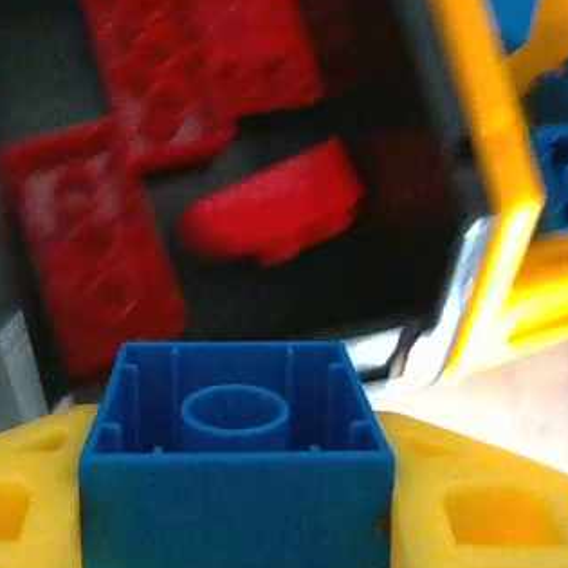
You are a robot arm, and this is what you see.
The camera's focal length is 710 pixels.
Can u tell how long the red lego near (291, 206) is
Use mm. approx. 51 mm
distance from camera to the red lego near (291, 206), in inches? approx. 7.9 in
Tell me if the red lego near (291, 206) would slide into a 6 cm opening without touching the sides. yes
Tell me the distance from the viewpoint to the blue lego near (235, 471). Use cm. approx. 6.6 cm
